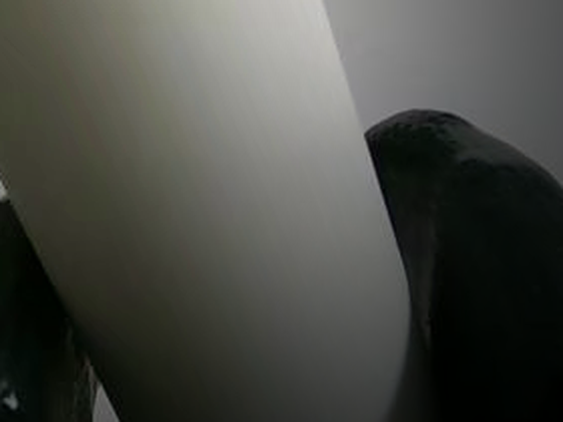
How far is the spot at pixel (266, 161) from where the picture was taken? Approx. 6.1 centimeters.
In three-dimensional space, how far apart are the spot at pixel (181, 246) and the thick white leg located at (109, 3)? Approx. 1.9 centimeters.
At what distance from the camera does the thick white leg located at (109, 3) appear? Approx. 5.5 centimeters.
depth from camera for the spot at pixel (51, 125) Approx. 5.9 centimeters.
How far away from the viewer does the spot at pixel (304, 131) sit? Approx. 6.3 centimeters.
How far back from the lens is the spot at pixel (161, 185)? Approx. 6.0 centimeters.
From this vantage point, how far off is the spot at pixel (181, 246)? Approx. 6.2 centimeters.
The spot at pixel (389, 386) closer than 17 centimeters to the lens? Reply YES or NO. YES.
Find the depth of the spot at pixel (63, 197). Approx. 6.2 centimeters.
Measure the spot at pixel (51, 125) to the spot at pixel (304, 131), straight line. Approx. 1.9 centimeters.
